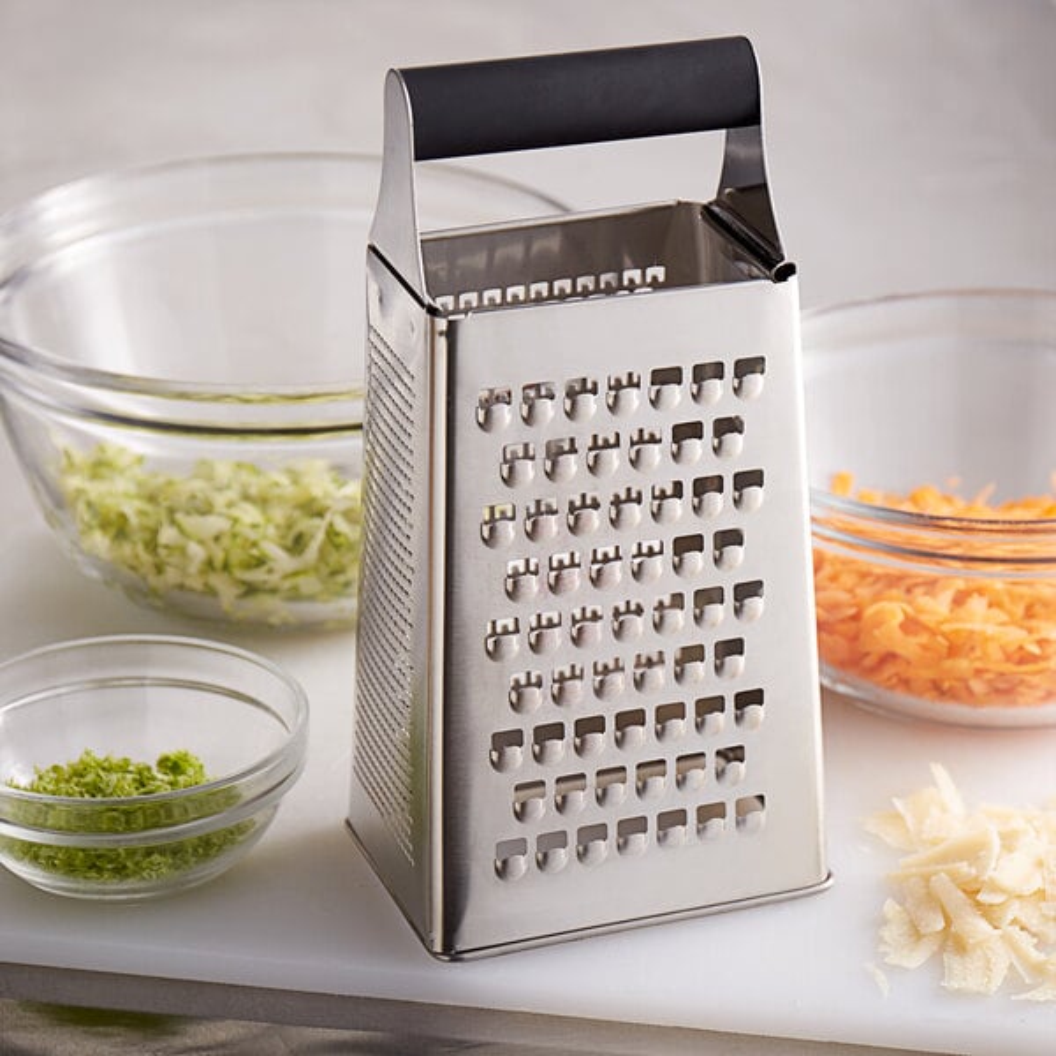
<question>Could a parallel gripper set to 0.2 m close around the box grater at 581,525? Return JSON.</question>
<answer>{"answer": true}</answer>
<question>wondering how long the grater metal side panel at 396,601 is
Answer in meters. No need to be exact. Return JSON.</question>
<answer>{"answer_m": 0.19}</answer>
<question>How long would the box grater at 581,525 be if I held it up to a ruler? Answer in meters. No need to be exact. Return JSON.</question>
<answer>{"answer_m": 0.24}</answer>
